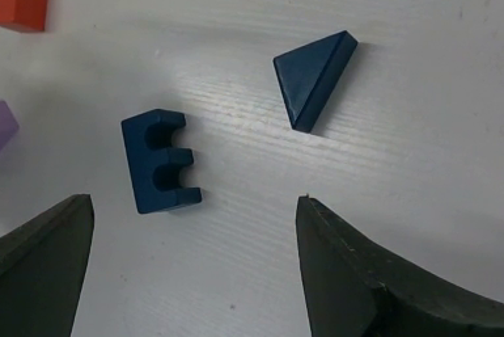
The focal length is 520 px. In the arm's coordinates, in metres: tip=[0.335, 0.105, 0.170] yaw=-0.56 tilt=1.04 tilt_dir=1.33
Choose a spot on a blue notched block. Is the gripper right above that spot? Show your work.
Blue notched block: pixel (159, 161)
Going straight down, the gripper lands at: (331, 199)
Error right in the image ≈ -0.094 m
Error up in the image ≈ 0.021 m
Image right, in the arm's axes = (cos(yaw), sin(yaw)) = (cos(-0.56), sin(-0.56)) = (0.847, -0.531)
Image up, in the arm's axes = (-sin(yaw), cos(yaw)) = (0.531, 0.847)
Move = error right × image right + error up × image up = -0.094 × (0.847, -0.531) + 0.021 × (0.531, 0.847) = (-0.068, 0.068) m
Goal = tip + move = (0.335, 0.105) + (-0.068, 0.068) = (0.267, 0.173) m
Distance to move = √((-0.068)² + 0.068²) = 0.096 m
Lined up (within 0.02 m)? 0.096 ≥ 0.02, so no
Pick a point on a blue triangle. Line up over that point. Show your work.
Blue triangle: pixel (314, 74)
Going straight down, the gripper lands at: (331, 199)
Error right in the image ≈ 0.000 m
Error up in the image ≈ 0.064 m
Image right, in the arm's axes = (cos(yaw), sin(yaw)) = (cos(-0.56), sin(-0.56)) = (0.847, -0.531)
Image up, in the arm's axes = (-sin(yaw), cos(yaw)) = (0.531, 0.847)
Move = error right × image right + error up × image up = 0.000 × (0.847, -0.531) + 0.064 × (0.531, 0.847) = (0.034, 0.054) m
Goal = tip + move = (0.335, 0.105) + (0.034, 0.054) = (0.369, 0.159) m
Distance to move = √(0.034² + 0.054²) = 0.064 m
Lined up before moving (within 0.02 m)? 0.064 ≥ 0.02, so no
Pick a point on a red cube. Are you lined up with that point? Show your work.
Red cube: pixel (17, 7)
Going straight down, the gripper lands at: (331, 199)
Error right in the image ≈ -0.215 m
Error up in the image ≈ 0.134 m
Image right, in the arm's axes = (cos(yaw), sin(yaw)) = (cos(-0.56), sin(-0.56)) = (0.847, -0.531)
Image up, in the arm's axes = (-sin(yaw), cos(yaw)) = (0.531, 0.847)
Move = error right × image right + error up × image up = -0.215 × (0.847, -0.531) + 0.134 × (0.531, 0.847) = (-0.111, 0.228) m
Goal = tip + move = (0.335, 0.105) + (-0.111, 0.228) = (0.224, 0.333) m
Distance to move = √((-0.111)² + 0.228²) = 0.254 m
Lined up (within 0.02 m)? 0.254 ≥ 0.02, so no
